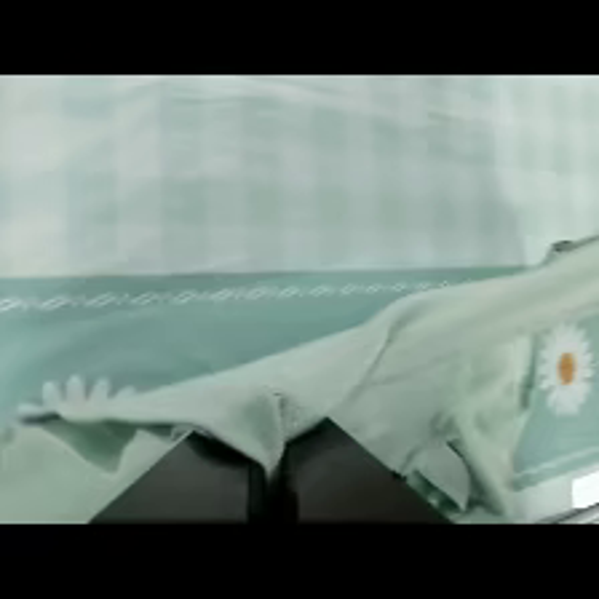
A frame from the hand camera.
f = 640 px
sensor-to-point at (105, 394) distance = 0.479 m
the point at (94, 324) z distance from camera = 0.481 m
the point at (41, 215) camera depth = 0.468 m
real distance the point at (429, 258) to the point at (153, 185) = 0.312 m
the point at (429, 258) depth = 0.683 m
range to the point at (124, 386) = 0.488 m
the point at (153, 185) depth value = 0.518 m
